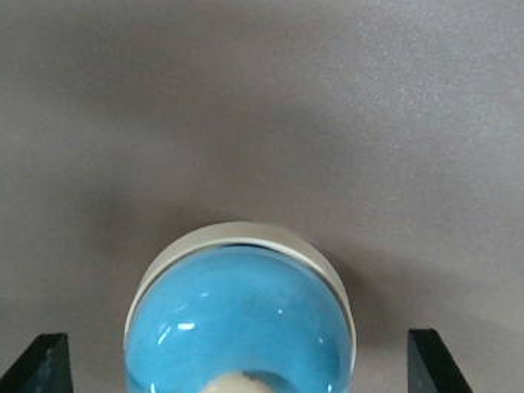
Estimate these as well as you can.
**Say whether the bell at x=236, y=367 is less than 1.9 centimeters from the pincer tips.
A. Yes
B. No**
B. No

